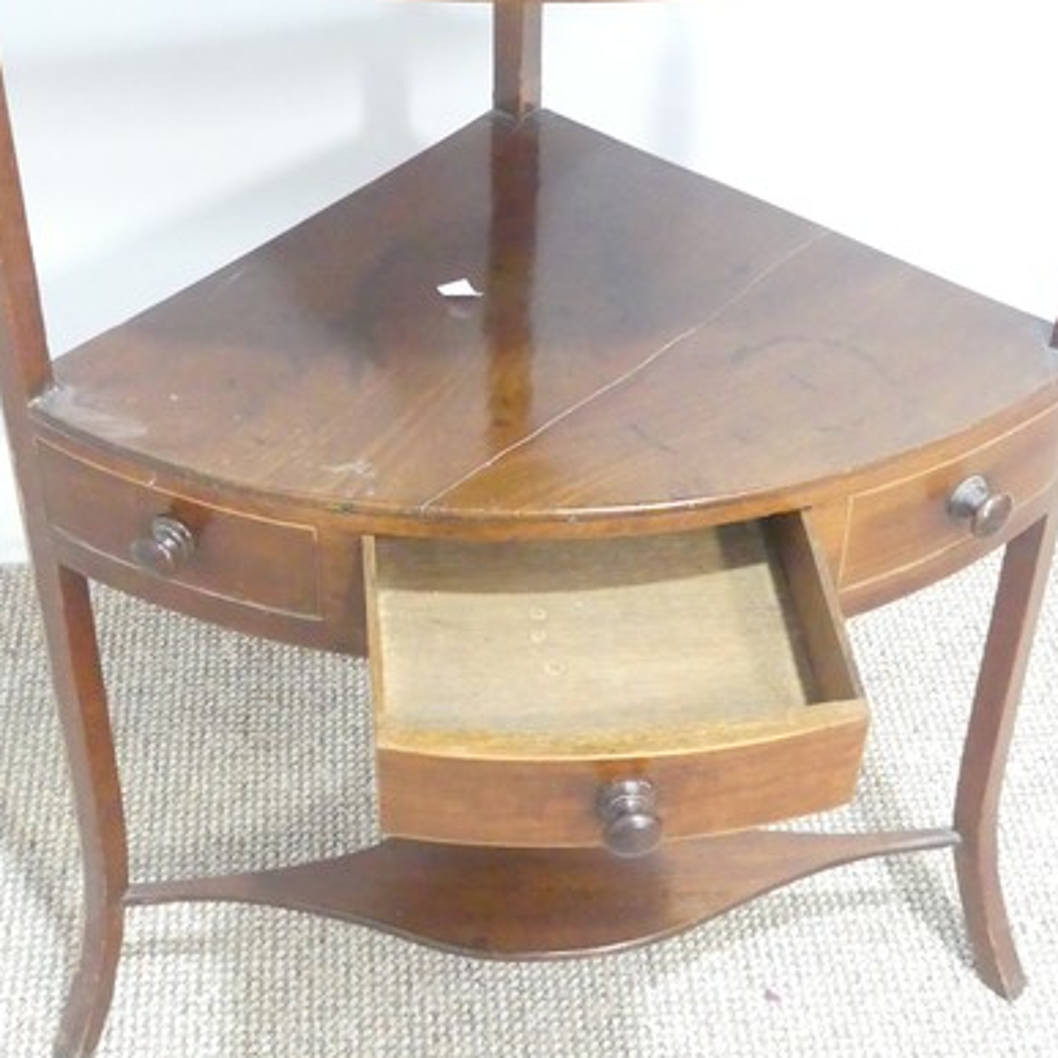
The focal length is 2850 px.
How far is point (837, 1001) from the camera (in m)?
1.857
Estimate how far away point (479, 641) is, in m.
1.514
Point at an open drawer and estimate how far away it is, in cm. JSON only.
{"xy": [608, 684], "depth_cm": 150.2}
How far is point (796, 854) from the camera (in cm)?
177.5
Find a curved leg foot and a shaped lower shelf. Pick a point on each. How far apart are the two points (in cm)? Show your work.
Curved leg foot: at (91, 807), depth ~ 168.6 cm
Shaped lower shelf: at (537, 887), depth ~ 173.5 cm
Difference across the image ~ 26.9 cm
Depth difference = 173.5 - 168.6 = 4.9 cm
Distance = sqrt(difference across the image**2 + depth difference**2) = sqrt(26.9**2 + 4.9**2) = 27.3 cm
